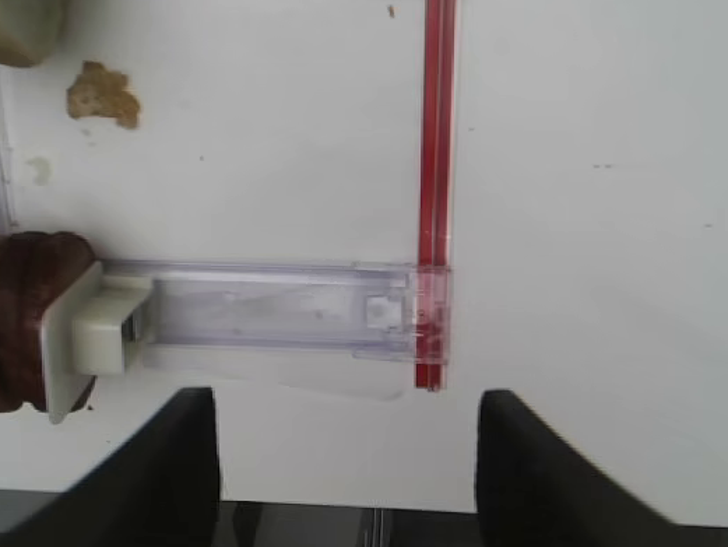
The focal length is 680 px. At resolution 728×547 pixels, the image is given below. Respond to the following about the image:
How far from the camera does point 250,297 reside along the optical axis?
0.857 ft

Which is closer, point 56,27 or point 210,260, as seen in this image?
point 56,27

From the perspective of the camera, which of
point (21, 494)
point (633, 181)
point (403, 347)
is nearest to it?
point (633, 181)

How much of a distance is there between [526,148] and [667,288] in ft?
0.24

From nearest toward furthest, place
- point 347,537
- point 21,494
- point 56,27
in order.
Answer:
point 56,27 < point 21,494 < point 347,537

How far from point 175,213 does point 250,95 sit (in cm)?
5.2

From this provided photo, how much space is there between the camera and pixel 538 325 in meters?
0.26

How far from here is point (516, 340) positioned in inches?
10.36

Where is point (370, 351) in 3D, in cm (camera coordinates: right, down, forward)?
(0.3, 3.0, 26.7)

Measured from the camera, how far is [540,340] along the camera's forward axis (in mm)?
263

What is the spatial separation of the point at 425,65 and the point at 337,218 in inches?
2.45

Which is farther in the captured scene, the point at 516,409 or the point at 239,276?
the point at 239,276

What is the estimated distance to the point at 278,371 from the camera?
271 millimetres

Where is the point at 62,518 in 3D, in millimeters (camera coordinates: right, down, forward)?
(-34, 28, 78)

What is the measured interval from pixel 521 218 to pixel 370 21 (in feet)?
0.29

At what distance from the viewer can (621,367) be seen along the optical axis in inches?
10.43

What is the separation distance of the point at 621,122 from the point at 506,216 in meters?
0.05

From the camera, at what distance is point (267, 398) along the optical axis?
275 mm

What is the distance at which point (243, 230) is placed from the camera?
0.830ft

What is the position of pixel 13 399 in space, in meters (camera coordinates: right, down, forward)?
(-0.114, 0.041, 0.223)

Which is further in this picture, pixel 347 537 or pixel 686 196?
pixel 347 537

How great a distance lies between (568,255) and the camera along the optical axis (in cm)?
25.2
